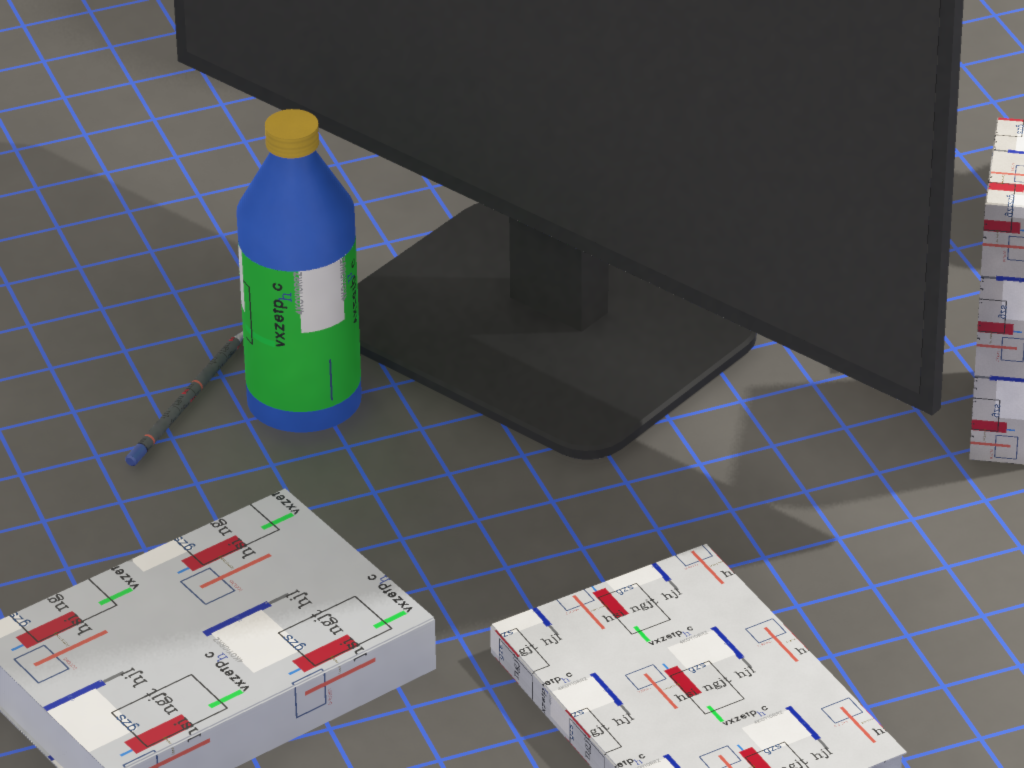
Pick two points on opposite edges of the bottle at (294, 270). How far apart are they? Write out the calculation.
Actual span ≈ 6.7 cm
Edges: (240, 273), (356, 268)
Apparent span = sqrt((356 - 240)^2 + (273 - 268)^2) = 116 px
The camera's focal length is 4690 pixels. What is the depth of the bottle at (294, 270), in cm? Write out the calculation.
Depth = focal length * actual span / apparent span = 4690 * 6.7 / 116 = 270.9 cm
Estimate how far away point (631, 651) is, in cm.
252.6
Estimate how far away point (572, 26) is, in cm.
263.4
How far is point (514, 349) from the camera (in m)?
2.761
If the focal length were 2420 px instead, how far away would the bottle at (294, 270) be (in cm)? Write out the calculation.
Depth = focal length * actual span / apparent span = 2420 * 6.7 / 116 = 139.8 cm
